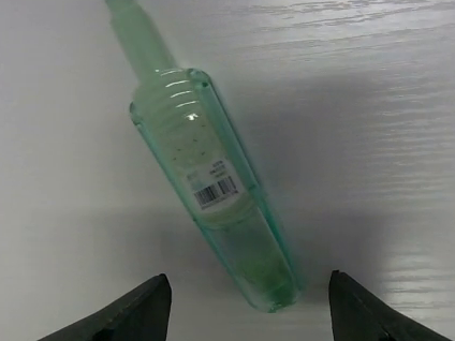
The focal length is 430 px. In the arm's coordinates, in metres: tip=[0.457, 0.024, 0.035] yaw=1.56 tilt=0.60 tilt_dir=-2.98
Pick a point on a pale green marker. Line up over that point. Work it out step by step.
Pale green marker: pixel (179, 116)
Where the gripper would land: (249, 282)
Gap right in the image ≈ -0.020 m
Gap up in the image ≈ 0.057 m
Image right, in the arm's axes = (cos(yaw), sin(yaw)) = (cos(1.56), sin(1.56)) = (0.011, 1.000)
Image up, in the arm's axes = (-sin(yaw), cos(yaw)) = (-1.000, 0.011)
Move = gap right × image right + gap up × image up = -0.020 × (0.011, 1.000) + 0.057 × (-1.000, 0.011) = (-0.057, -0.019) m
New position = tip + move = (0.457, 0.024) + (-0.057, -0.019) = (0.400, 0.005) m
Length of the move = √((-0.057)² + (-0.019)²) = 0.060 m
Lined up already (within 0.02 m)? 0.060 ≥ 0.02, so no
